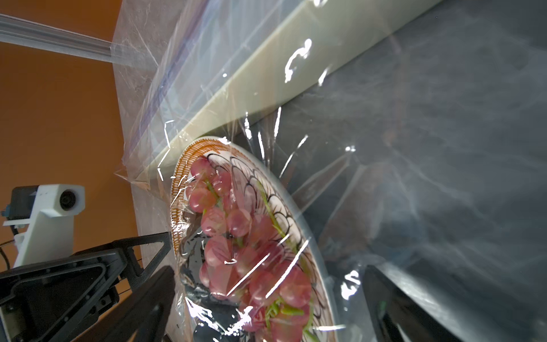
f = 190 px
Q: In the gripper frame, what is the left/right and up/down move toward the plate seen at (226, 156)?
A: Go 31 mm to the left and 32 mm up.
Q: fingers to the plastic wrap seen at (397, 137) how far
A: About 91 mm straight-line.
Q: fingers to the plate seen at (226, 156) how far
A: About 79 mm straight-line.
